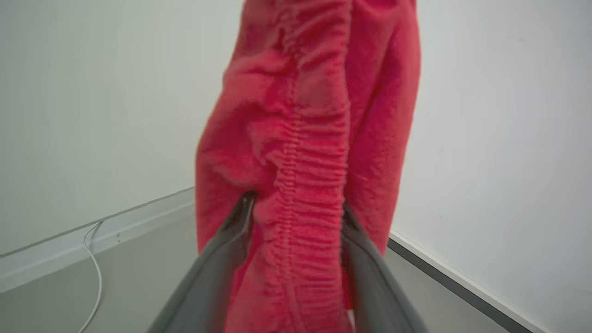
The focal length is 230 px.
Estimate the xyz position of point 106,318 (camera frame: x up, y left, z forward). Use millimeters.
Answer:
(-221, 309, 354)

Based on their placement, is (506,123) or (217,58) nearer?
(506,123)

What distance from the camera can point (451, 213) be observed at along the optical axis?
17.99 inches

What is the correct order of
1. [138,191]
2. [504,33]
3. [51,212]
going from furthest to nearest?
[138,191] > [51,212] > [504,33]

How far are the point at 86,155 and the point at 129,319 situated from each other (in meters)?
0.32

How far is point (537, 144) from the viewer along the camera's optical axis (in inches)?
13.39

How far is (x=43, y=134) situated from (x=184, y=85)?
0.27 metres

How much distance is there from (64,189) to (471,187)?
2.581ft

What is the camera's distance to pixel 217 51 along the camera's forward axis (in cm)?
50.6

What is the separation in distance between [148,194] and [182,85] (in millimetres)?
266

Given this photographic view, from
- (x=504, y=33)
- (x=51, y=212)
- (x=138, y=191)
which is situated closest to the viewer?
(x=504, y=33)

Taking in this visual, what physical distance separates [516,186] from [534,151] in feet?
0.21

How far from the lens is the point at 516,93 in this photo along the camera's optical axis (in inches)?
13.50

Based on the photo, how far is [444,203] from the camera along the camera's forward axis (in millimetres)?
459

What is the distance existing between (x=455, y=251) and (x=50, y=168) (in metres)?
0.81

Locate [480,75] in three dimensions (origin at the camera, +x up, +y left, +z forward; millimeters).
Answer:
(186, -316, 369)

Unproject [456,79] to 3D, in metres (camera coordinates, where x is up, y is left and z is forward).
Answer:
(0.186, -0.288, 0.390)

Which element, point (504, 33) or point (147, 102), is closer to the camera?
point (504, 33)

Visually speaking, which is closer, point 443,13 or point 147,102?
point 443,13

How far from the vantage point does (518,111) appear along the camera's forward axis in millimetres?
347

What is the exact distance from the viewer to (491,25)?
0.34 meters

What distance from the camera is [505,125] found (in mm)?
363

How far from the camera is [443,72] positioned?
1.300 ft
